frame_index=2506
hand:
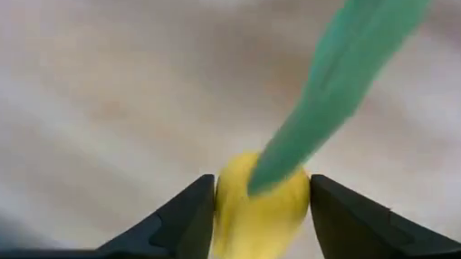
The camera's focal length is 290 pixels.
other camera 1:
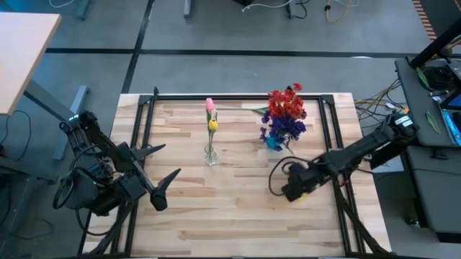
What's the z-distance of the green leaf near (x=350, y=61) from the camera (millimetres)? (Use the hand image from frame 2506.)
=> 142
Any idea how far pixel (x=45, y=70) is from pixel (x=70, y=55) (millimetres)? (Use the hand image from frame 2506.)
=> 24
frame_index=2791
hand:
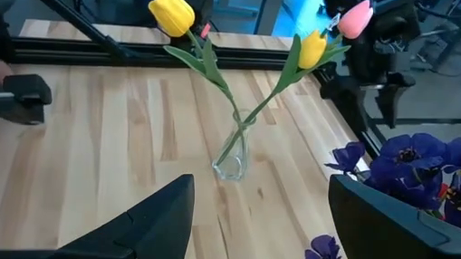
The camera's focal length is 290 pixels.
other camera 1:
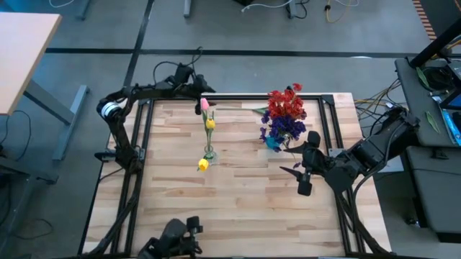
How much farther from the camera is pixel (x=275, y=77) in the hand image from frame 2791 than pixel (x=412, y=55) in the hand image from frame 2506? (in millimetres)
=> 637
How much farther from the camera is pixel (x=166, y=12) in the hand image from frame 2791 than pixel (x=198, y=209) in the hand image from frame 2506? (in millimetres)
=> 226
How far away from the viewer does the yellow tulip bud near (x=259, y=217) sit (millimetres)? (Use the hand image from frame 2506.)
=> 99
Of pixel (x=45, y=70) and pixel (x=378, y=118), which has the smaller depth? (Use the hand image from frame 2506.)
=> pixel (x=378, y=118)
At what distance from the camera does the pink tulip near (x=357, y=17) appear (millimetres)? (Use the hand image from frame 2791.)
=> 369
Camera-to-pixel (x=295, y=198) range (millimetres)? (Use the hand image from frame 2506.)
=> 100
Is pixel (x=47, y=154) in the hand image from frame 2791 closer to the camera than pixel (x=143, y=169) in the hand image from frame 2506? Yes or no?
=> no
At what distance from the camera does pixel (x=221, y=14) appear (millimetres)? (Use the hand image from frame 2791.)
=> 2776
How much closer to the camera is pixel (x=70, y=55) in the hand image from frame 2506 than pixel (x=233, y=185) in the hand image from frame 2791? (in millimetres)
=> 330
